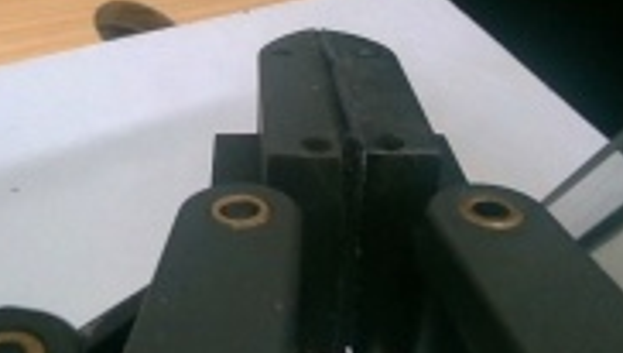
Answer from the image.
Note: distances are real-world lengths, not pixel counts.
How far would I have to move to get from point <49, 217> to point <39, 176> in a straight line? Looks like 1.7cm.
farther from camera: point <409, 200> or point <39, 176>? Point <39, 176> is more distant.
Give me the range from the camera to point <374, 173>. Close to 7.8cm.
